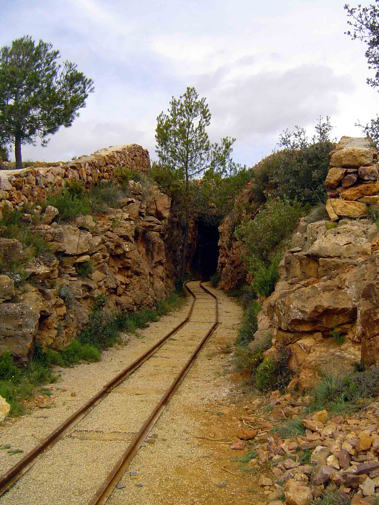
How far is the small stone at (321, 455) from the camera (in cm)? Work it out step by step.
Edge pixels: (311, 454), (329, 454)
Physical span ≈ 22.7 cm
Span in pixels = 329 - 311 = 18 px
Focal length ≈ 430 px
Distance from the camera = focal length · physical span / span in pixels = 430 · 22.7 / 18 = 542.3 cm
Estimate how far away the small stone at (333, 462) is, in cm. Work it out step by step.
Edge pixels: (329, 455), (338, 469)
Physical span ≈ 20.1 cm
Span in pixels = √((338 - 329)² + (469 - 455)²) = 17 px
Distance from the camera = focal length · physical span / span in pixels = 430 · 20.1 / 17 = 508.4 cm
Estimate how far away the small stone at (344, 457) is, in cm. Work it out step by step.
Edge pixels: (344, 449), (344, 469)
Physical span ≈ 23.1 cm
Span in pixels = 469 - 449 = 20 px
Distance from the camera = focal length · physical span / span in pixels = 430 · 23.1 / 20 = 496.6 cm
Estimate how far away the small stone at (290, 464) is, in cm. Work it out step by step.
Edge pixels: (283, 464), (299, 464)
Physical span ≈ 20.6 cm
Span in pixels = 299 - 283 = 16 px
Distance from the camera = focal length · physical span / span in pixels = 430 · 20.6 / 16 = 553.6 cm
